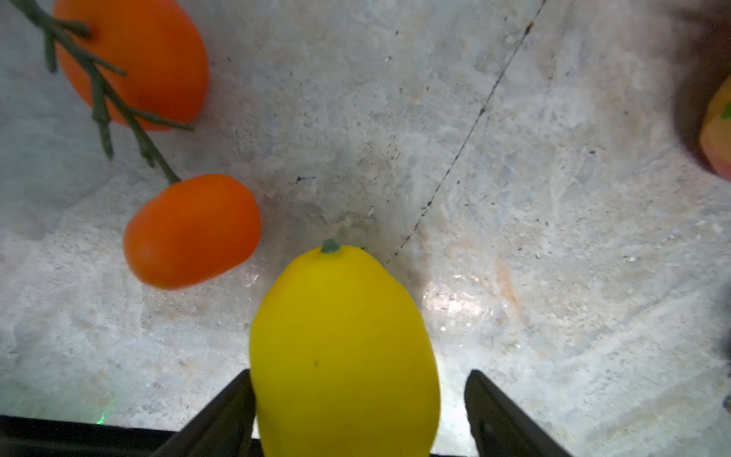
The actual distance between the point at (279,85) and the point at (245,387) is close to 10.5 cm.
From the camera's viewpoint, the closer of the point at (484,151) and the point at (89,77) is the point at (89,77).
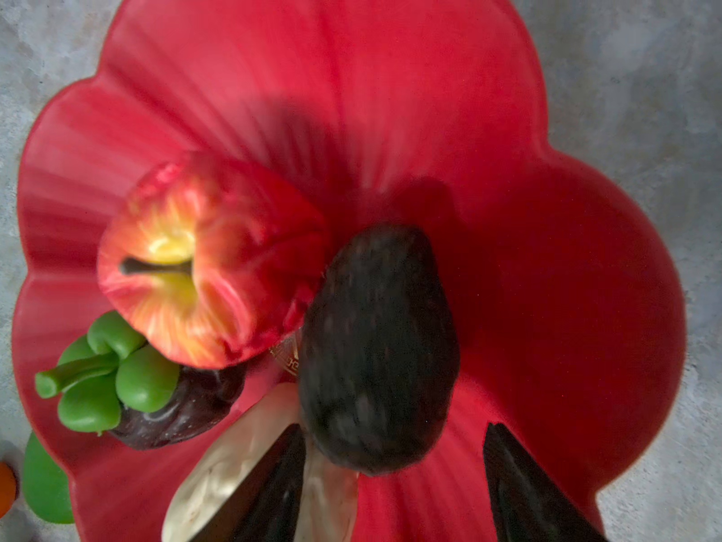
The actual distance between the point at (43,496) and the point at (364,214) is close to 20.5 cm.
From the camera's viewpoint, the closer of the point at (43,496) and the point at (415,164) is the point at (415,164).
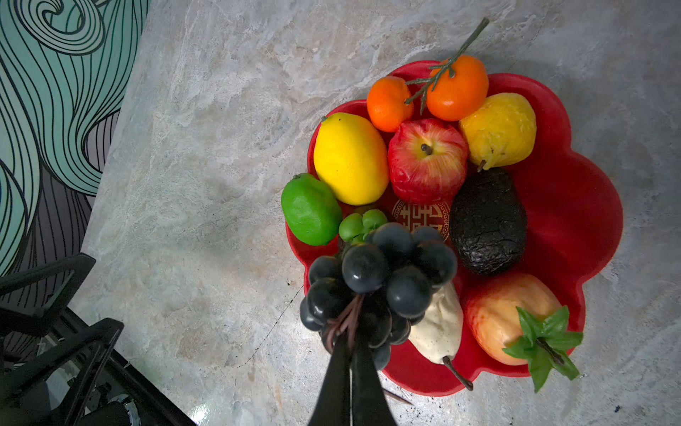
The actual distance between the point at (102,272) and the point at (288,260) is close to 38.4 cm.
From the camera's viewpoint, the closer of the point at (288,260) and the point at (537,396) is the point at (537,396).
